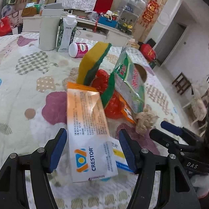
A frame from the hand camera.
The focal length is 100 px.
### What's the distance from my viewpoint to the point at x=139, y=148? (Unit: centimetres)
8.3 cm.

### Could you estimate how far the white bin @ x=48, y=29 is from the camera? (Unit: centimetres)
21.5 cm.

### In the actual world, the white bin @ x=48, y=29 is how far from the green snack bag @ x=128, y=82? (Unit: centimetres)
28.8 cm.

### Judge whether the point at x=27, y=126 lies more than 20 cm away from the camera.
No.

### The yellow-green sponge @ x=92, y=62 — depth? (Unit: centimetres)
14.8 cm.

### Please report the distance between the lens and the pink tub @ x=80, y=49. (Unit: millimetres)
272 mm.

